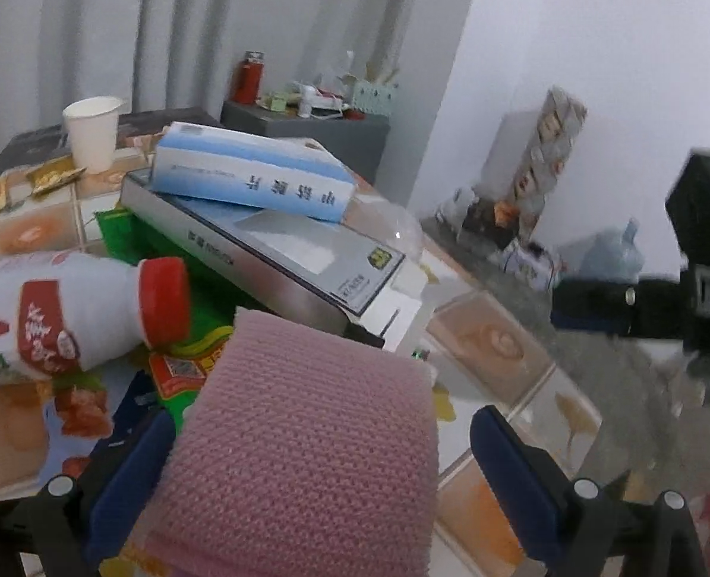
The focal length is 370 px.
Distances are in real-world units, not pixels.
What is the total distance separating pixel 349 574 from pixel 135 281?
0.444 ft

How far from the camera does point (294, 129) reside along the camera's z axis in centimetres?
102.1

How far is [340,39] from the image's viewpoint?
49.43 inches

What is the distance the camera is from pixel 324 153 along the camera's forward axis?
27.8 centimetres

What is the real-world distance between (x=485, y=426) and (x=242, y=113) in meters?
1.157

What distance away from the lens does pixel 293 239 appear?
8.46 inches

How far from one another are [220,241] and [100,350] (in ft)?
0.299

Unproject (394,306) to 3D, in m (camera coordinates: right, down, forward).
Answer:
(0.022, 0.010, 0.204)

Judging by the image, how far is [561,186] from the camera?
4.931 feet

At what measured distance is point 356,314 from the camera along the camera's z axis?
0.181 meters

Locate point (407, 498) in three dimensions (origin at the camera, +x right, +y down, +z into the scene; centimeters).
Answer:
(1.7, 6.3, 9.7)

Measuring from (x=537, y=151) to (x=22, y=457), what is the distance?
1.732 meters

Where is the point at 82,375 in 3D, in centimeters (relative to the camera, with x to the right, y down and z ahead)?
(-13.4, 4.2, 14.1)

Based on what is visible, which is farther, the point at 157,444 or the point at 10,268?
the point at 10,268

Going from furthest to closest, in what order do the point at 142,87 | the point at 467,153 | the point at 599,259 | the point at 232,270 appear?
the point at 467,153 > the point at 599,259 > the point at 142,87 > the point at 232,270

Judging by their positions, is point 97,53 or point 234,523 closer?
point 234,523

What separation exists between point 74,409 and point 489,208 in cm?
152.8

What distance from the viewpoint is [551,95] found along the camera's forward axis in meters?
1.247

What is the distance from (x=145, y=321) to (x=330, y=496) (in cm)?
10.3

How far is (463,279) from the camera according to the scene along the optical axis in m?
0.350

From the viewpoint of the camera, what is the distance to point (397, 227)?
0.949 feet

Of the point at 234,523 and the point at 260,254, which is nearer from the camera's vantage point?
the point at 234,523

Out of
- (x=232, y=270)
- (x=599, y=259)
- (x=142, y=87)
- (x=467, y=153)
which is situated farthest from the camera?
(x=467, y=153)
